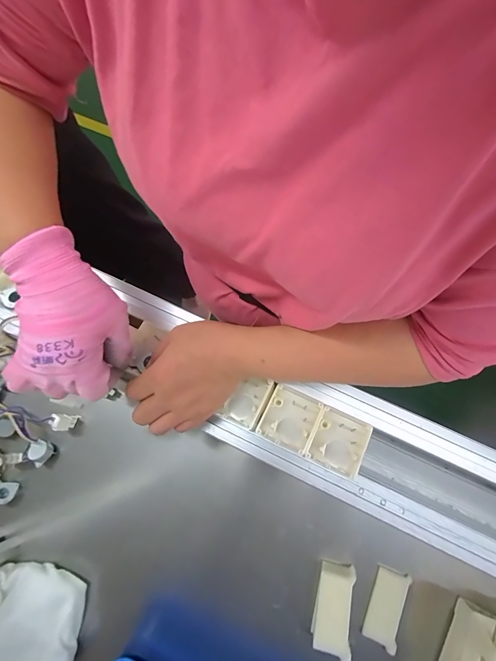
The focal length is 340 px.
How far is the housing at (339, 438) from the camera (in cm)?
31.8
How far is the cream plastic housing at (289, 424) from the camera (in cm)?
32.2
